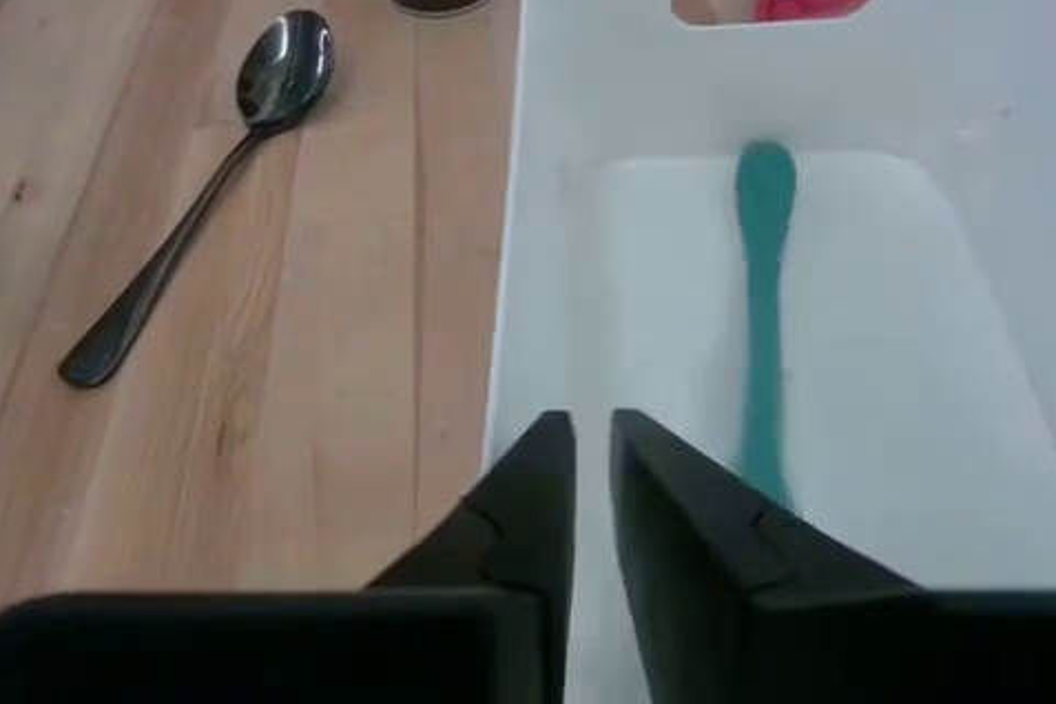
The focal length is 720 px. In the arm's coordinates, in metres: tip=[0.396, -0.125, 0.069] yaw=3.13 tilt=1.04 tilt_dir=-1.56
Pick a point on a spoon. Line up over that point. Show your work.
Spoon: pixel (286, 74)
Going straight down, the gripper lands at: (589, 603)
Error right in the picture ≈ -0.108 m
Error up in the picture ≈ 0.189 m
Picture right, in the arm's axes = (cos(yaw), sin(yaw)) = (cos(3.13), sin(3.13)) = (-1.000, 0.012)
Picture up, in the arm's axes = (-sin(yaw), cos(yaw)) = (-0.012, -1.000)
Move = error right × picture right + error up × picture up = -0.108 × (-1.000, 0.012) + 0.189 × (-0.012, -1.000) = (0.106, -0.190) m
New position = tip + move = (0.396, -0.125) + (0.106, -0.190) = (0.502, -0.315) m
Distance to move = √(0.106² + (-0.190)²) = 0.218 m
Lined up to begin with (within 0.02 m)? 0.218 ≥ 0.02, so no
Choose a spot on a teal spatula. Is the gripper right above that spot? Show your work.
Teal spatula: pixel (767, 164)
Going straight down, the gripper lands at: (589, 603)
Error right in the picture ≈ 0.067 m
Error up in the picture ≈ 0.143 m
Picture right, in the arm's axes = (cos(yaw), sin(yaw)) = (cos(3.13), sin(3.13)) = (-1.000, 0.012)
Picture up, in the arm's axes = (-sin(yaw), cos(yaw)) = (-0.012, -1.000)
Move = error right × picture right + error up × picture up = 0.067 × (-1.000, 0.012) + 0.143 × (-0.012, -1.000) = (-0.069, -0.142) m
New position = tip + move = (0.396, -0.125) + (-0.069, -0.142) = (0.327, -0.267) m
Distance to move = √((-0.069)² + (-0.142)²) = 0.158 m
Lined up (within 0.02 m)? 0.158 ≥ 0.02, so no
